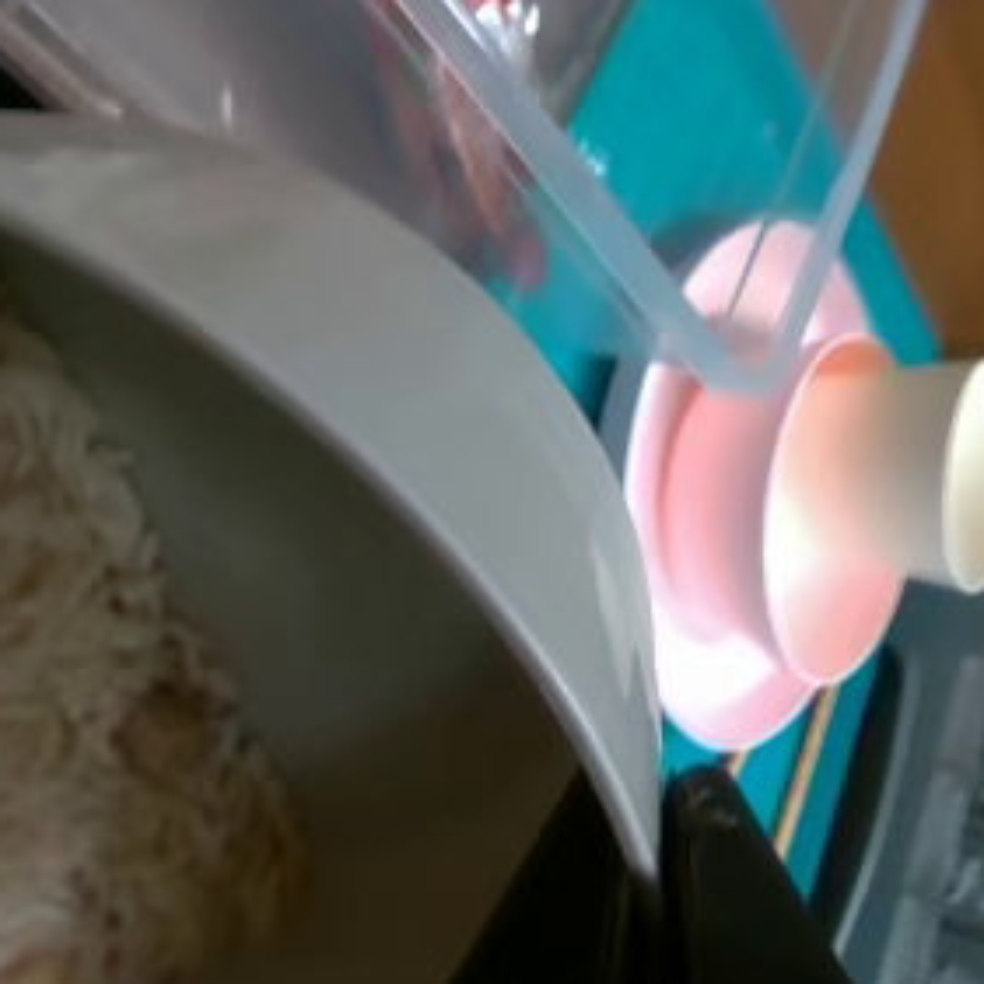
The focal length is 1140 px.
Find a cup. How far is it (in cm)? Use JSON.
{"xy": [905, 439], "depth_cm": 35.4}
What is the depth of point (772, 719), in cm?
41.4
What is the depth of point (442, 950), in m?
0.124
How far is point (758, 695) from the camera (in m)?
0.411
